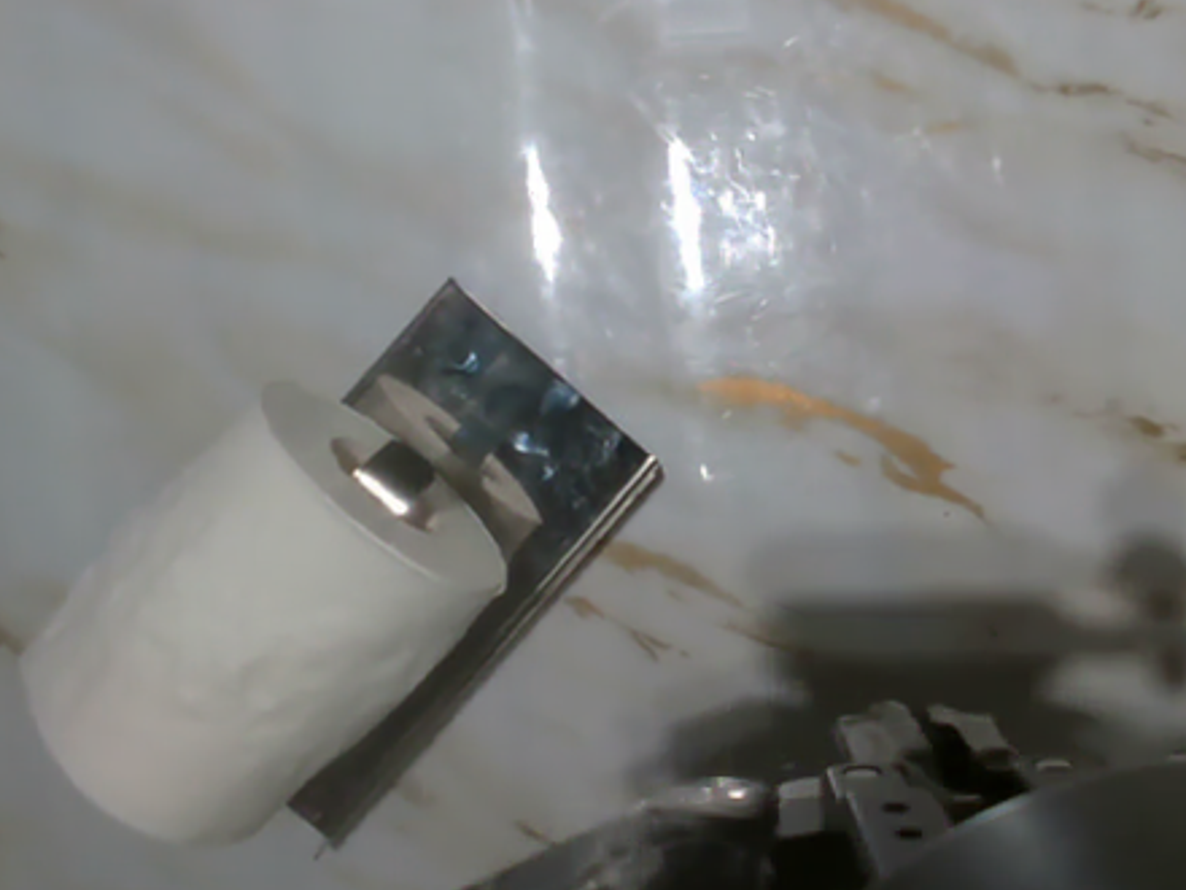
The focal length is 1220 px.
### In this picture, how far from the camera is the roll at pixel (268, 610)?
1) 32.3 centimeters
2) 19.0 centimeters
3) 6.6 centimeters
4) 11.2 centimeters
1

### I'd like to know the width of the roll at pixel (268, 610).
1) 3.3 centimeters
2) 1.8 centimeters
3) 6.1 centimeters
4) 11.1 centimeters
4

